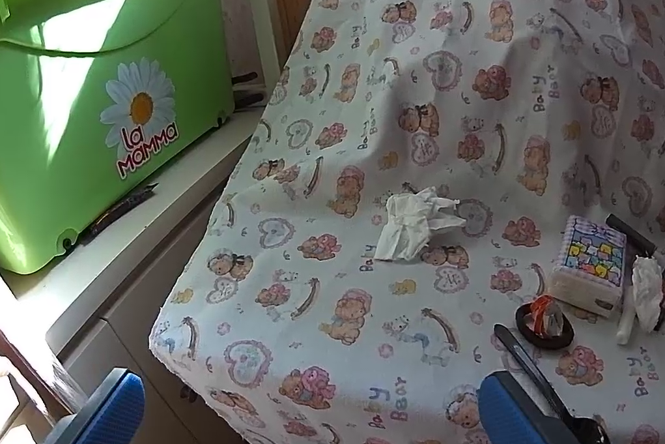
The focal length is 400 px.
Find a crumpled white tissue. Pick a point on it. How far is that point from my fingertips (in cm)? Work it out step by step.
Where the fingertips would meet: at (307, 360), depth ≈ 13.1 cm
Crumpled white tissue: at (415, 224), depth ≈ 29.8 cm
Ahead = object depth - fingertip depth = 29.8 - 13.1 = 16.7 cm
Right of the fingertips ≈ 8.1 cm
Down from the fingertips ≈ -5.9 cm
Distance = sqrt(ahead^2 + right^2 + down^2) = sqrt(16.7^2 + 8.1^2 + (-5.9)^2) = 19.5 cm
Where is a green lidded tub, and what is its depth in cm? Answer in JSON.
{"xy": [64, 108], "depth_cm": 29.0}
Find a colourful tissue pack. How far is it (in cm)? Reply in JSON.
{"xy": [589, 265], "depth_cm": 21.9}
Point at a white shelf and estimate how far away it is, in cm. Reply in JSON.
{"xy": [129, 270], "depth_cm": 34.5}
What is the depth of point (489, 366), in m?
0.212
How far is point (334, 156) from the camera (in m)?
0.341
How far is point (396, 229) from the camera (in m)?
0.304
